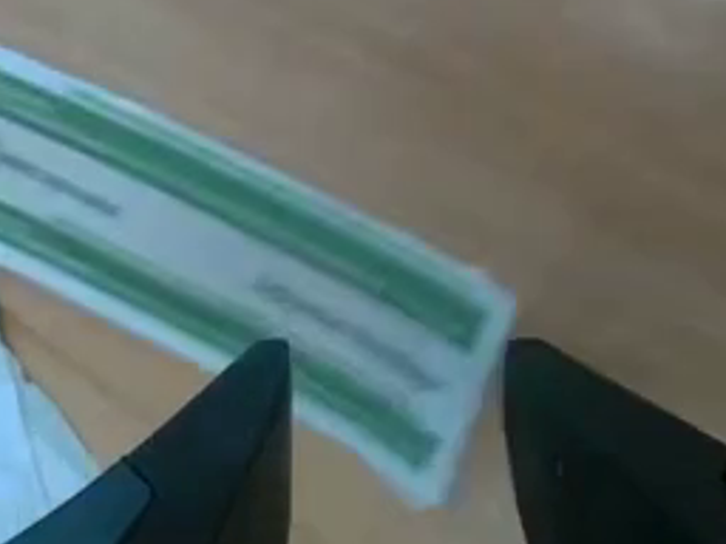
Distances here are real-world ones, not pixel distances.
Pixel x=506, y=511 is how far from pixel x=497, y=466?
0.7 centimeters.
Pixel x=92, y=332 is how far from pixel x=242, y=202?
3.9 centimeters.
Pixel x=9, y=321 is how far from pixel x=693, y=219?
10.8 centimeters.
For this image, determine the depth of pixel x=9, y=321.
15.1 centimeters.
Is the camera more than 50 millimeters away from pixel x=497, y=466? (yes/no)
Yes.
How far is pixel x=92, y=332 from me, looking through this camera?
14.3 centimeters.
